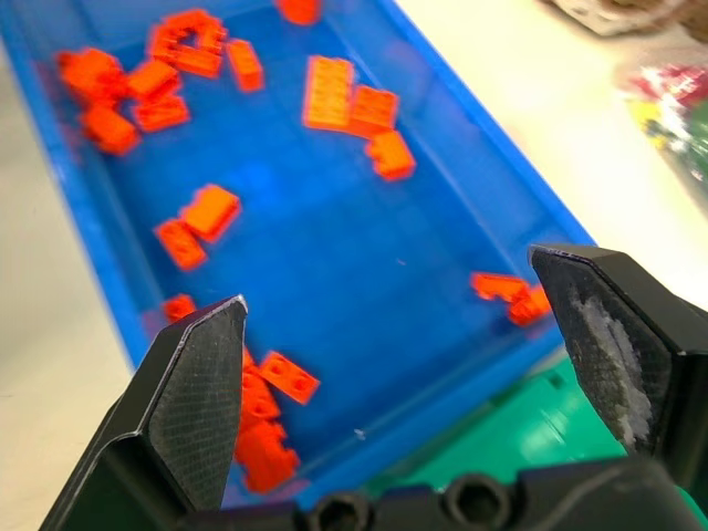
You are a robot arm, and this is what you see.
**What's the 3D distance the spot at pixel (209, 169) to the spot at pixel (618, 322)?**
approximately 25.9 cm

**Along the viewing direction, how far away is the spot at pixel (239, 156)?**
approximately 28.9 cm

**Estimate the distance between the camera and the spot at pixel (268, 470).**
approximately 21.7 cm

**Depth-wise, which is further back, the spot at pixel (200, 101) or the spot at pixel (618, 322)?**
the spot at pixel (200, 101)

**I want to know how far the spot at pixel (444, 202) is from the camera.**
approximately 30.4 cm

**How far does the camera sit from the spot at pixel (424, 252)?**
approximately 29.0 cm

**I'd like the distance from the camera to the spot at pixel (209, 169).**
approximately 28.1 cm

